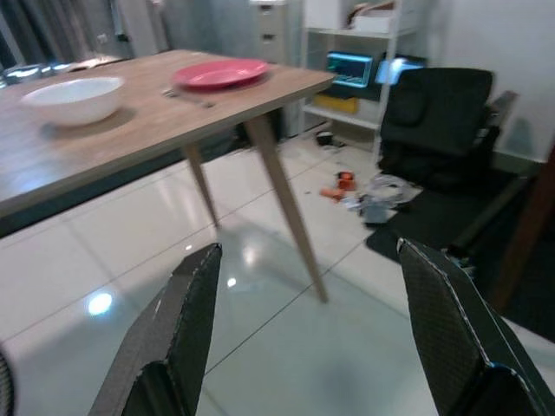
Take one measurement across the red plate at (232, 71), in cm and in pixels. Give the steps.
True size ≈ 20.9 cm
Opposite edges: (173, 80), (267, 67)
Size in the image = √((267 − 173)² + (80 − 67)²) = 95 px
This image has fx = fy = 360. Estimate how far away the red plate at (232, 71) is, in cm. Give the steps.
Depth = focal length × true size / size in the image = 360 × 20.9 / 95 = 79.2 cm
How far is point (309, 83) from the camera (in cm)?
71.2
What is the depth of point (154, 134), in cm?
54.3
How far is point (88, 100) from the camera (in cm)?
55.8
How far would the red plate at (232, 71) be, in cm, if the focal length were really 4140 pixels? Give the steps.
Depth = focal length × true size / size in the image = 4140 × 20.9 / 95 = 910.8 cm
